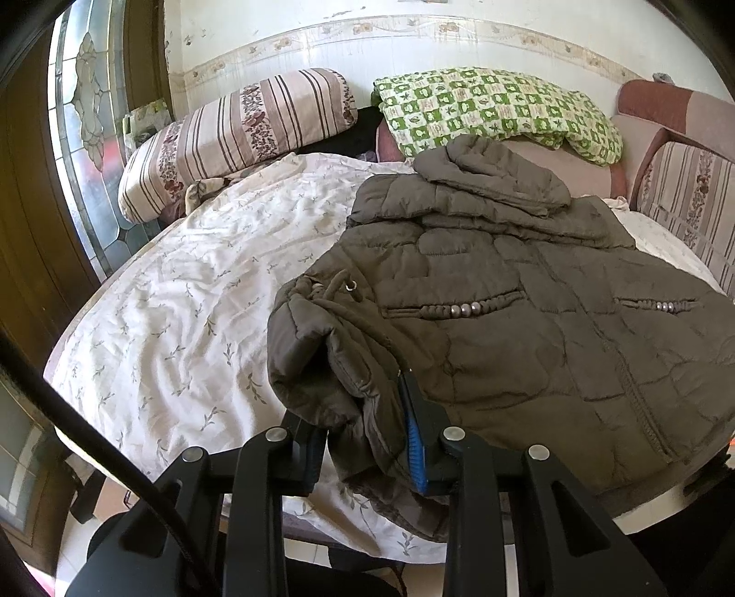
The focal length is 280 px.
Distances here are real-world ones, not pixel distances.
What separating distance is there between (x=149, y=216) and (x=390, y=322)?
0.863m

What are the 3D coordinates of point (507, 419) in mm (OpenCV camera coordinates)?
(85, 68, 145)

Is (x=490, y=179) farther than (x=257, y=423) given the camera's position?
Yes

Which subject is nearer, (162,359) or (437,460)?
(437,460)

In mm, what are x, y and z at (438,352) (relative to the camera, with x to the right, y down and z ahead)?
(51, 32, 193)

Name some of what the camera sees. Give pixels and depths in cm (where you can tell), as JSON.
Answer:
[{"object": "striped floral bolster", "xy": [239, 133], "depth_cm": 58.8}, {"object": "brown quilted hooded jacket", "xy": [528, 322], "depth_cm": 19.9}, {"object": "stained-glass window", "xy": [87, 138]}, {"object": "white leaf-print bedsheet", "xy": [184, 299], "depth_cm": 30.1}, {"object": "green checked quilt", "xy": [496, 110], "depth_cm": 50.7}]

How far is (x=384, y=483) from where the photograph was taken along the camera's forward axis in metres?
0.086

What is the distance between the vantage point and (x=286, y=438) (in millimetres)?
75

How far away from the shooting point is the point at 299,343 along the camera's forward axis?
8.5cm

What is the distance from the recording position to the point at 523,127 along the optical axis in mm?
505

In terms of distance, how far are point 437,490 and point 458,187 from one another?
0.398 meters

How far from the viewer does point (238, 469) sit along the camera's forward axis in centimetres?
6.0

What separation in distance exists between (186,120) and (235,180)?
1.149 ft

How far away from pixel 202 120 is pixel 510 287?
913 mm

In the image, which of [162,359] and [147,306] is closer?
[162,359]

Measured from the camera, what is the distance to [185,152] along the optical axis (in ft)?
1.875

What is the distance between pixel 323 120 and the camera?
2.087 feet

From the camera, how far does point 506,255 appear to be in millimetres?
294
